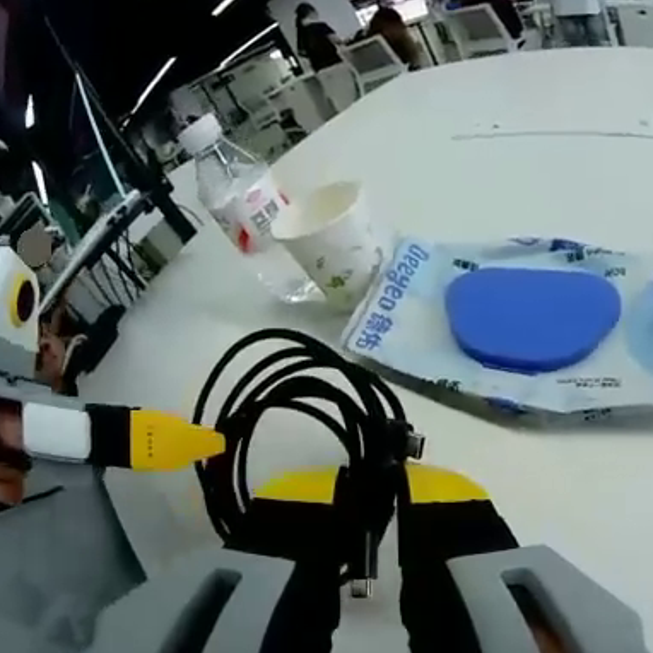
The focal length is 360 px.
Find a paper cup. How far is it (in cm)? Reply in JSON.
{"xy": [323, 228], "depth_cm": 21.7}
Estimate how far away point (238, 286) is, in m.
0.399
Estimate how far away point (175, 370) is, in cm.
33.8
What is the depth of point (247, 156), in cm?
25.1
